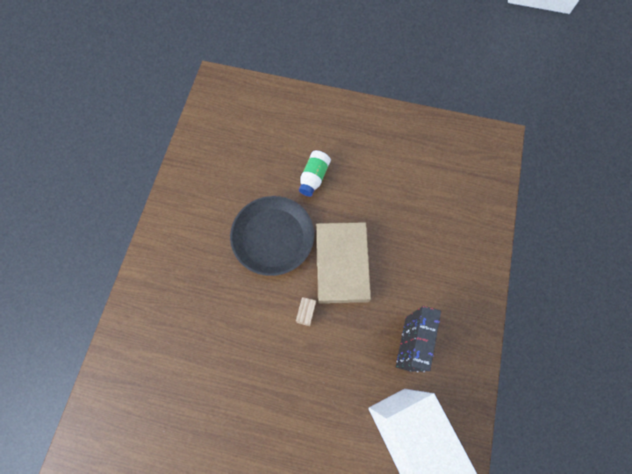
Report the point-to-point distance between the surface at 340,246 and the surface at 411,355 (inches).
10.1

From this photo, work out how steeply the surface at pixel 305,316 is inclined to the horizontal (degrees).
0

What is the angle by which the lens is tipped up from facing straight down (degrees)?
18

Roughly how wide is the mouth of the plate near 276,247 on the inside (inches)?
6.4

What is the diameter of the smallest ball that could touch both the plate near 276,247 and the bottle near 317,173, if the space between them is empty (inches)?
1.0

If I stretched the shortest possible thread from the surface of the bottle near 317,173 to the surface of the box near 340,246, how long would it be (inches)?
2.7

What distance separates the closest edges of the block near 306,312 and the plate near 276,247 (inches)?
2.3

